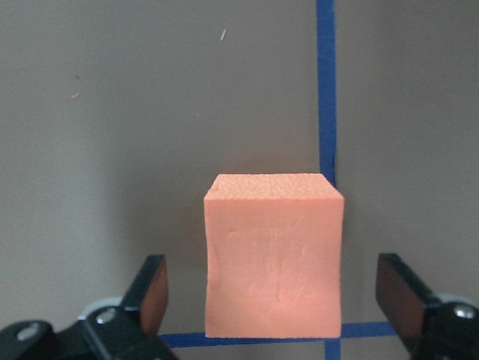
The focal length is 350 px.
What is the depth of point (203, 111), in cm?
19.7
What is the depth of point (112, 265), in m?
0.215
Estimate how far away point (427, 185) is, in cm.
20.2
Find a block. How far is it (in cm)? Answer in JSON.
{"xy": [273, 225], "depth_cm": 14.4}
